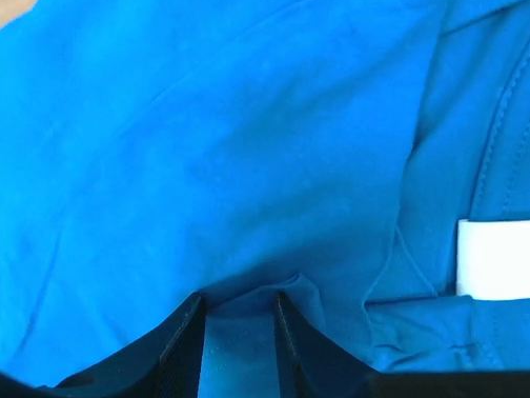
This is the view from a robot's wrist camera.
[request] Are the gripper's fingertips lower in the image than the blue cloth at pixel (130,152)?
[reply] Yes.
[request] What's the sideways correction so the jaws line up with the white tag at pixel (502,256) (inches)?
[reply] Right by 3.2 inches.
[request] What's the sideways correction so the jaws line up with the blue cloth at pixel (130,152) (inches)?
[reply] Left by 1.4 inches.
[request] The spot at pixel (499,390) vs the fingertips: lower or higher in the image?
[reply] Lower.
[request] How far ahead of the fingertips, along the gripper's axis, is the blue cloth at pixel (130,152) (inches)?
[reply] 1.2 inches.
